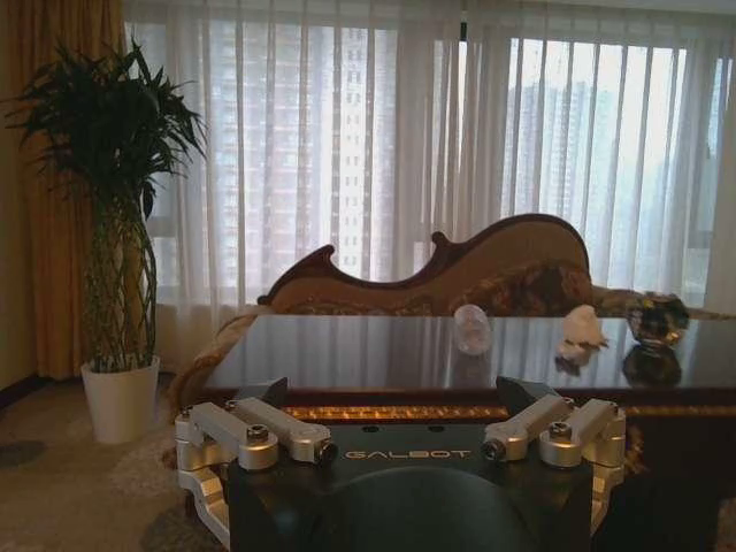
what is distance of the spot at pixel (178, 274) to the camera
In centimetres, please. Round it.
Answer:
283
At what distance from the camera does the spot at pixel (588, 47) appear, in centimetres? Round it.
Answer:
287
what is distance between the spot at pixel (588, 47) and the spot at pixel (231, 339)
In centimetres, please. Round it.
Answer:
285
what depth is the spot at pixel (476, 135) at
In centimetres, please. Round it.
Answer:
289
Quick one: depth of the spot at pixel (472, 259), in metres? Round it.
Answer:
2.32
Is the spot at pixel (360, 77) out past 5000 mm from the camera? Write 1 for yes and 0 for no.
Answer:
0
